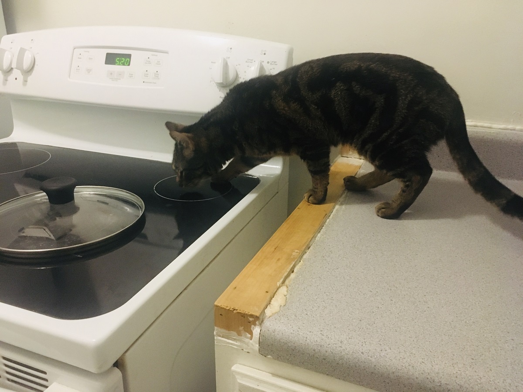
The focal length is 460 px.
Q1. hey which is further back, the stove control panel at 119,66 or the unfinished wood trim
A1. The stove control panel.

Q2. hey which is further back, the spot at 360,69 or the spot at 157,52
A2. The spot at 157,52.

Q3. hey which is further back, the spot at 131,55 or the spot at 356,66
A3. The spot at 131,55.

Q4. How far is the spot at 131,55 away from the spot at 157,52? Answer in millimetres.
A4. 76 millimetres.

